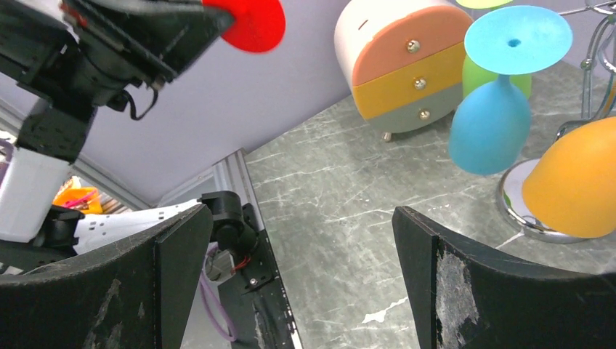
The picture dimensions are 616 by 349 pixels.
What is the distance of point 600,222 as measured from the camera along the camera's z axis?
0.900 feet

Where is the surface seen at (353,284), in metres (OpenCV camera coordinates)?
(0.066, 0.185, 0.523)

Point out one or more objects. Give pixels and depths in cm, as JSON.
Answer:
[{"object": "cream rounded drawer box", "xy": [399, 65], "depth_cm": 52.8}]

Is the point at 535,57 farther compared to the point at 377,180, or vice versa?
the point at 377,180

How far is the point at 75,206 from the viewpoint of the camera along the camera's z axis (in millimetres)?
883

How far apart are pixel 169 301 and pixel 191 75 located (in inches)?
25.89

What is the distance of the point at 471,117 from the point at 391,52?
9.11 inches

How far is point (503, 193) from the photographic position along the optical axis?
19.91 inches

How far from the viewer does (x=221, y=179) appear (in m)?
0.801

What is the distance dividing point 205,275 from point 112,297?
2.021 feet

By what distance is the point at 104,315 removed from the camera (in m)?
0.073

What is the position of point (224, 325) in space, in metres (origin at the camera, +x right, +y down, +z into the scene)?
(-0.161, 0.273, 0.562)

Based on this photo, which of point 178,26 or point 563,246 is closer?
point 178,26

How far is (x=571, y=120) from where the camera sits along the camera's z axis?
0.552m

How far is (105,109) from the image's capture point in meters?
0.659

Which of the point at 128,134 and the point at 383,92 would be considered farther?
the point at 128,134

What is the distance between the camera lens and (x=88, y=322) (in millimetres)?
68

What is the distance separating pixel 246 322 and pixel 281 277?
0.313 ft
